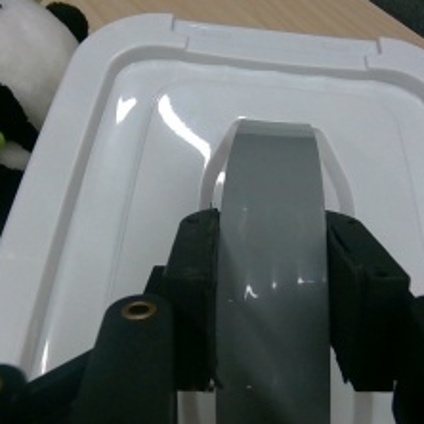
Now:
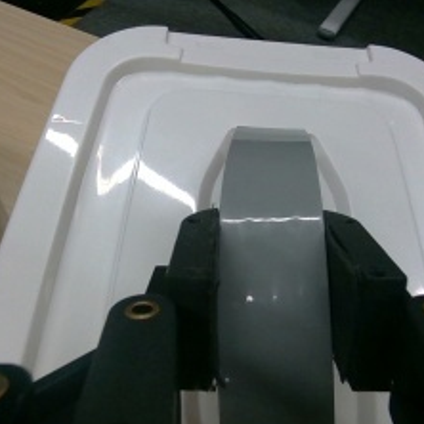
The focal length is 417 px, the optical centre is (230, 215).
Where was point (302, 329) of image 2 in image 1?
moved
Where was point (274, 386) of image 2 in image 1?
moved
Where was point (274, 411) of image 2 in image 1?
moved
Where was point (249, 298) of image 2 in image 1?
moved
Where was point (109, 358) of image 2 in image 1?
on the gripper
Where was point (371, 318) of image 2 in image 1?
on the gripper
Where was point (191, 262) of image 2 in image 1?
on the gripper
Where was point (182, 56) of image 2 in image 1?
moved
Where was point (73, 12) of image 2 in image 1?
out of view
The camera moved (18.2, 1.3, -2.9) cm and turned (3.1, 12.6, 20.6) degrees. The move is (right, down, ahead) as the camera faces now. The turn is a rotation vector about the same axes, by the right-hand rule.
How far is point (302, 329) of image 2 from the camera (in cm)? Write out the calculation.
Same point in image 1: it moved, so can't triangulate
Depth ≈ 8.8 cm
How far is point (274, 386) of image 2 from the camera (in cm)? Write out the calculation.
Same point in image 1: it moved, so can't triangulate
Depth ≈ 8.6 cm
